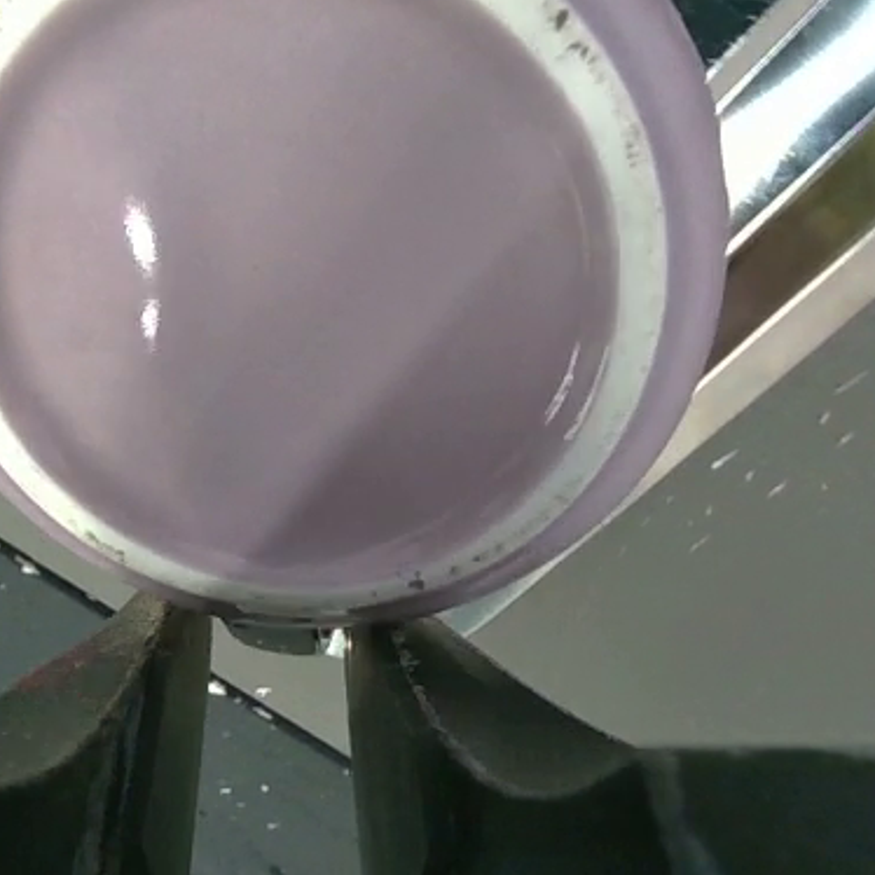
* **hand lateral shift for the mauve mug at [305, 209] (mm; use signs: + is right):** 4
